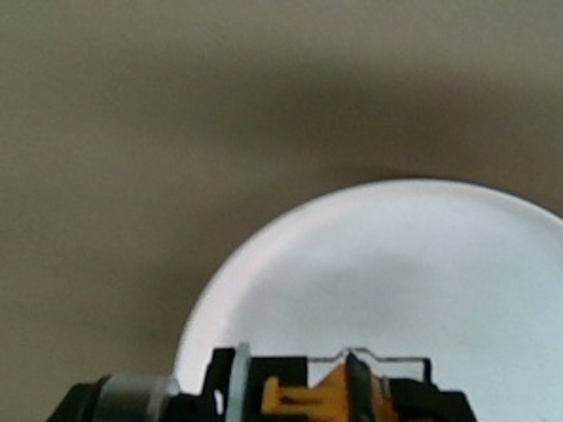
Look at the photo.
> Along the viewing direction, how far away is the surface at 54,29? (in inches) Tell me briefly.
The depth of the surface at 54,29 is 10.7 in.
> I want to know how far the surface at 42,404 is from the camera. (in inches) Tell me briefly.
Looking through the camera, the surface at 42,404 is about 12.4 in away.
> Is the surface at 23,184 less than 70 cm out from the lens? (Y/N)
Y.
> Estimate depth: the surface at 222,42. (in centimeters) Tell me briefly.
The camera sees the surface at 222,42 at a depth of 26.5 cm.
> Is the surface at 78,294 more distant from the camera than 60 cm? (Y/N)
N.
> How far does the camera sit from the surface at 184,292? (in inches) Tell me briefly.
In camera coordinates, the surface at 184,292 has a depth of 11.5 in.
